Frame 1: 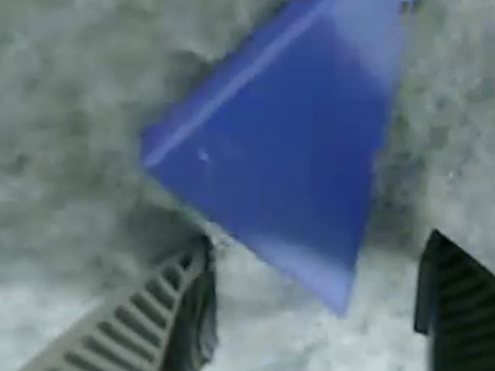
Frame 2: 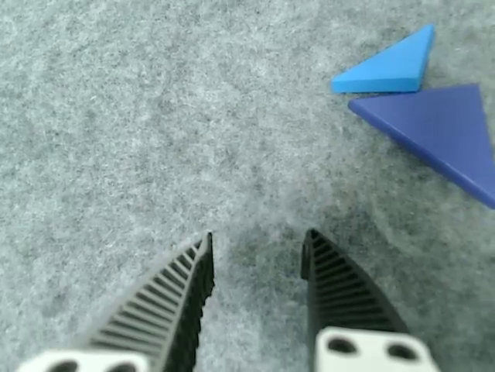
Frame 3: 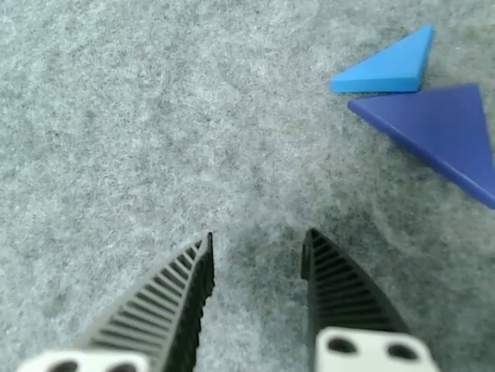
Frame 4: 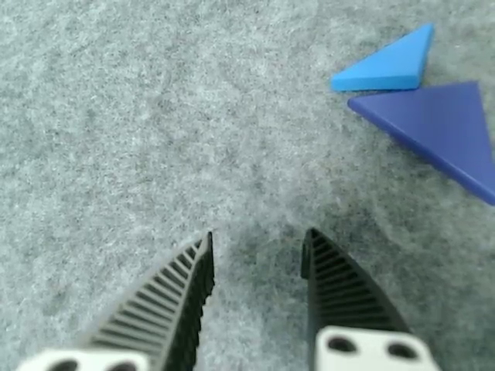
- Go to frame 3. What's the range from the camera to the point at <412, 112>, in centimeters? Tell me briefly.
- Roughly 13.7 cm from the viewpoint.
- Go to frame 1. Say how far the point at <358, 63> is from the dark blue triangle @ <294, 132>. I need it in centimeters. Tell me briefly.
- The distance is about 1.4 cm.
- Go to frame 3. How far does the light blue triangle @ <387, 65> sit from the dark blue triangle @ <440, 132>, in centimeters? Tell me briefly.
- Around 3.3 cm, point to point.
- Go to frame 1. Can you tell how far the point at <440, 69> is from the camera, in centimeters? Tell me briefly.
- I'd estimate 11.0 cm.
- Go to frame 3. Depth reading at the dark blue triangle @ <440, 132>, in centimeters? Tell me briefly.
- Looks like 13.4 cm.
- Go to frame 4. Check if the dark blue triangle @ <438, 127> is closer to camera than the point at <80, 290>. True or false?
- True.
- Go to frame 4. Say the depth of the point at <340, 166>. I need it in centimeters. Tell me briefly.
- The camera is 14.7 cm from the point at <340, 166>.
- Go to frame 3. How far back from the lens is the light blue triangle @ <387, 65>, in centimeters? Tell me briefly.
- That's 13.9 cm.
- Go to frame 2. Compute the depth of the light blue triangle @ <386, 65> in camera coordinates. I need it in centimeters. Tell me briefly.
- Approximately 14.0 cm.
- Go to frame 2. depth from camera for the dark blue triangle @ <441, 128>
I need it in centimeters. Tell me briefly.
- That's 13.6 cm.
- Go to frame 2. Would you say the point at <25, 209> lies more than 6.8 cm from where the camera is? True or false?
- True.
